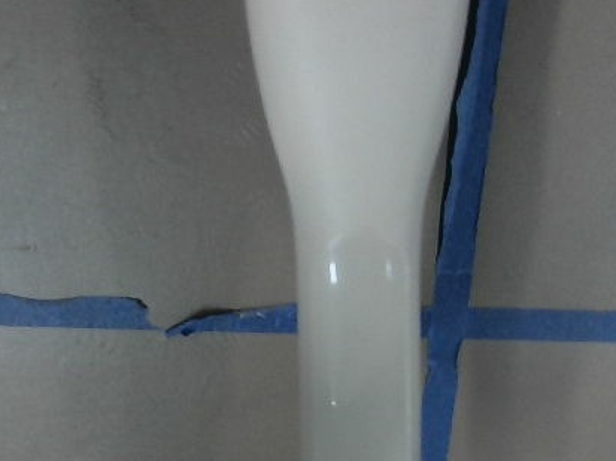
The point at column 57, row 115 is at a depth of 173 mm.
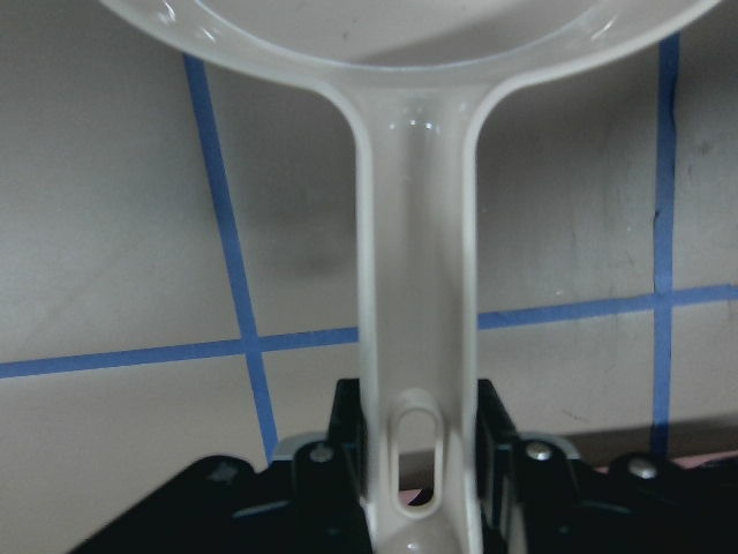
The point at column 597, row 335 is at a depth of 311 mm.
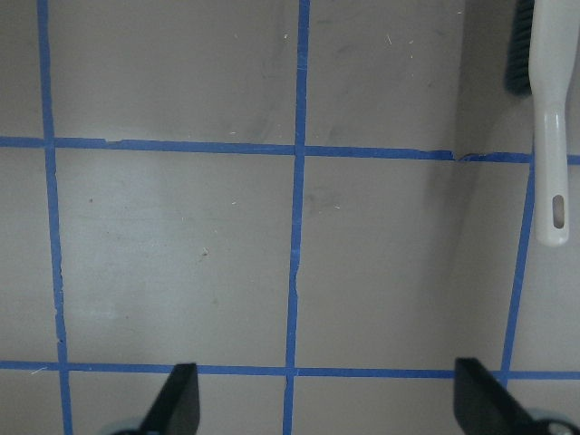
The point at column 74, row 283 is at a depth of 436 mm.
